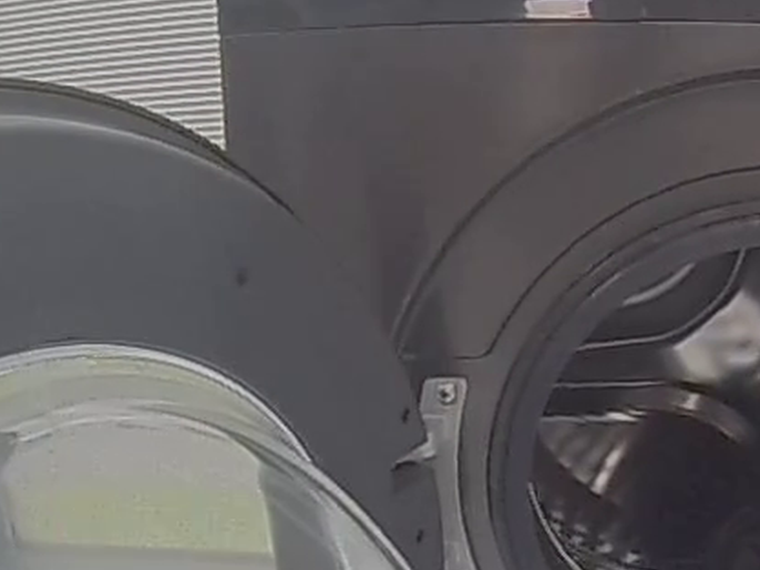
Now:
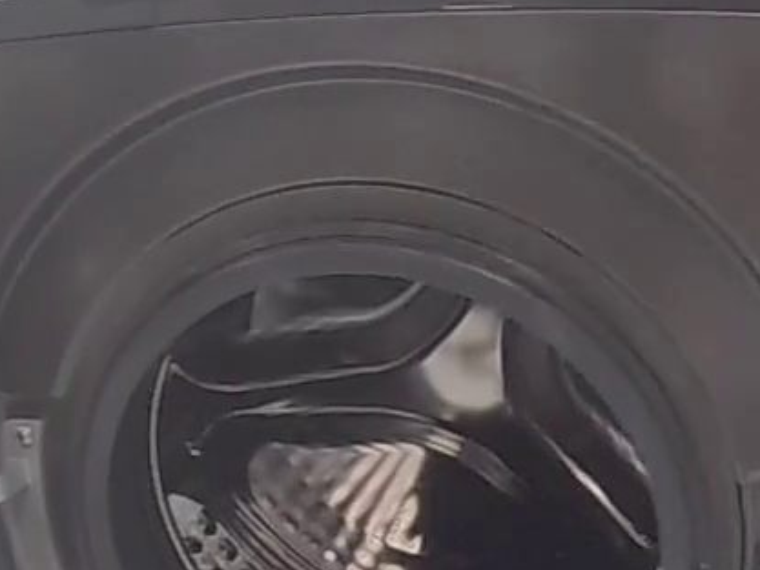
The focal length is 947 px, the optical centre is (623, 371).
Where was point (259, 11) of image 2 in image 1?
[741, 16]
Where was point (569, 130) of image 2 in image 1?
out of view
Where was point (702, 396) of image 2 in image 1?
out of view
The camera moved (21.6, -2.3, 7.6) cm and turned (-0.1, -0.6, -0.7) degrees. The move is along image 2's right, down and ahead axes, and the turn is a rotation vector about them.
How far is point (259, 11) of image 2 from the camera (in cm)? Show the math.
Same point in image 1: (741, 16)
Lens distortion: too large to triangulate
Depth ≈ 36.5 cm
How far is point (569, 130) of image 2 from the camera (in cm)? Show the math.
Same point in image 1: out of view, so can't triangulate
Depth ≈ 38.4 cm
